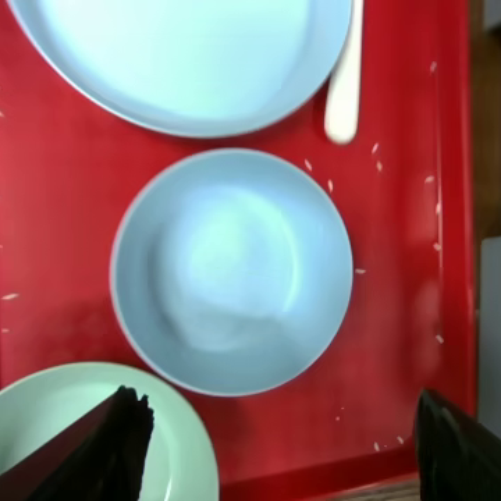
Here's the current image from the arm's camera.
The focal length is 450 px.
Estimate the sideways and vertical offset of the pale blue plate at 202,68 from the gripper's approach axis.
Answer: 4.4 centimetres to the left, 5.3 centimetres up
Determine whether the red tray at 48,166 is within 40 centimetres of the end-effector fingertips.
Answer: yes
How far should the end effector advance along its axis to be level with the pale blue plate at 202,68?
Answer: 20.2 centimetres
